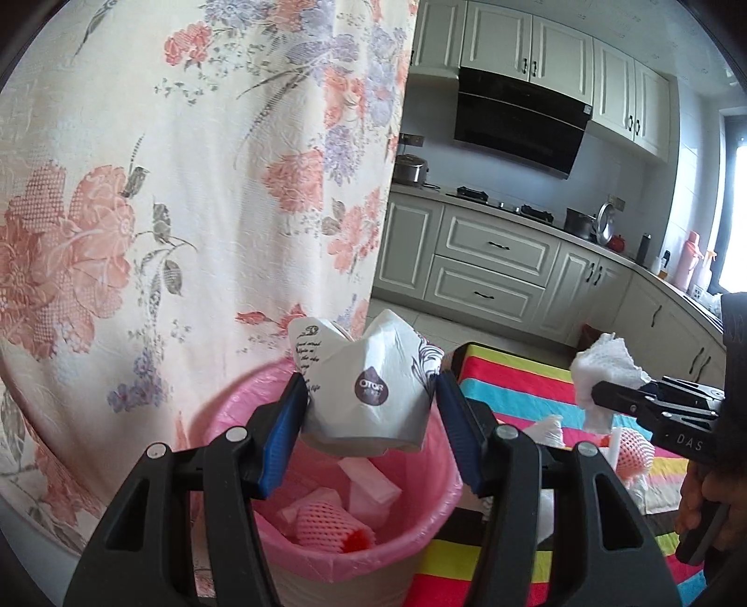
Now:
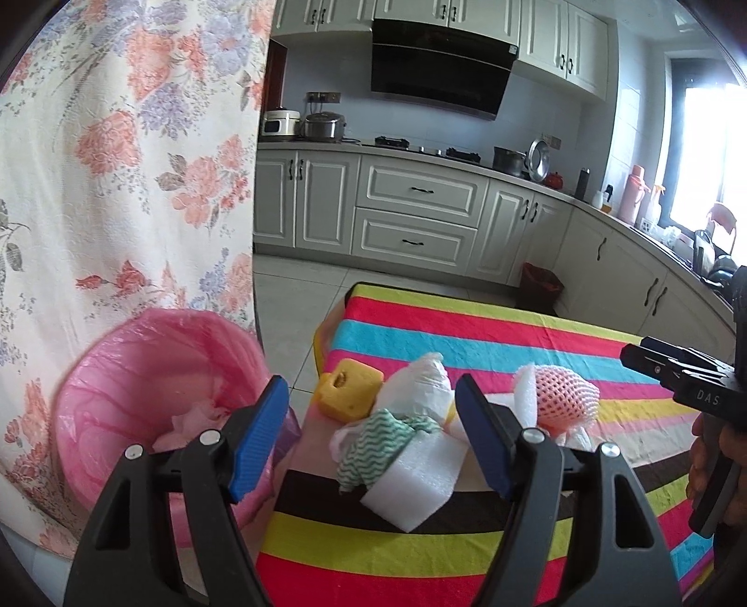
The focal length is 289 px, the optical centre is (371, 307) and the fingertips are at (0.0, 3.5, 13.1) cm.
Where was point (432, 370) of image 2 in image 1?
[555, 428]
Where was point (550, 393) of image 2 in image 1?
[624, 448]
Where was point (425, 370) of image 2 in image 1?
[551, 427]
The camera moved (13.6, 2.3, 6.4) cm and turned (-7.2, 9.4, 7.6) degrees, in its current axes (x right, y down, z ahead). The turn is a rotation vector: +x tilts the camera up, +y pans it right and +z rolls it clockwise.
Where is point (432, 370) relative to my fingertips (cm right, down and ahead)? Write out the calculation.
Same point in image 1: (555, 428)
Lens distortion: too large to triangulate
Depth by eye: about 26.7 cm
Right of the camera: about 5.8 cm
Down from the camera: about 6.0 cm
Offset = (right, down, depth) - fingertips = (5.8, 6.0, 26.7) - (0.0, 3.5, 13.1) = (5.8, 2.5, 13.6) cm
Would closing now pinch that exact spot? no
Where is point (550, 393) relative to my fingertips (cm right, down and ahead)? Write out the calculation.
Same point in image 1: (624, 448)
Lens distortion: too large to triangulate
Depth by eye: about 26.3 cm
Right of the camera: about 19.7 cm
Down from the camera: about 9.4 cm
Offset = (right, down, depth) - fingertips = (19.7, 9.4, 26.3) - (0.0, 3.5, 13.1) = (19.7, 5.9, 13.2) cm
Would closing now pinch that exact spot? no
